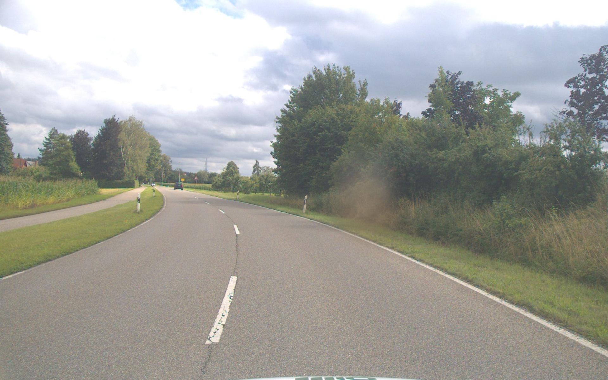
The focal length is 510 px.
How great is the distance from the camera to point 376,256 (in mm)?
11702

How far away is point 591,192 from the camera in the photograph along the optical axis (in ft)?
41.0

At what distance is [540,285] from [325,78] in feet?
120

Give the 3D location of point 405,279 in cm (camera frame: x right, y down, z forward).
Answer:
(164, 150, 872)

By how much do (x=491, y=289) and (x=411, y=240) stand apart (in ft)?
26.6

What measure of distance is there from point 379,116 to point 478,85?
1397 centimetres

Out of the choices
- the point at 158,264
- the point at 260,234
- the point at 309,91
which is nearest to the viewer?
the point at 158,264

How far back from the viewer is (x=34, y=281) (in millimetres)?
8380

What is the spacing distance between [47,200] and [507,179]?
29.2 m

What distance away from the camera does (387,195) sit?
2157 cm

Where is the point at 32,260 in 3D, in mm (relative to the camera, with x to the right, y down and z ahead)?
(-5467, 1393, 10106)

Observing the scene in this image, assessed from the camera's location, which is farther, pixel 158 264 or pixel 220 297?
pixel 158 264

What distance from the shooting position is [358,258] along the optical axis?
11.3 m

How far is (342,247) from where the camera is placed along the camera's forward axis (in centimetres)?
1344

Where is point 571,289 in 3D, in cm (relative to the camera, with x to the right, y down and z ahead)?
(433, 161, 843)

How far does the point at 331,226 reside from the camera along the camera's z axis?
1959 centimetres

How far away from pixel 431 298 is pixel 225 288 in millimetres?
3154

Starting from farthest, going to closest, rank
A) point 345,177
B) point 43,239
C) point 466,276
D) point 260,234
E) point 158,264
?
point 345,177
point 260,234
point 43,239
point 158,264
point 466,276

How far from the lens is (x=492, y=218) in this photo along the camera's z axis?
13422 mm

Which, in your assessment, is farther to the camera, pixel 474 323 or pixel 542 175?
pixel 542 175

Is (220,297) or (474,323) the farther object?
(220,297)

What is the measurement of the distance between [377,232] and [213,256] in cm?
776

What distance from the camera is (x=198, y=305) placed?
689 cm
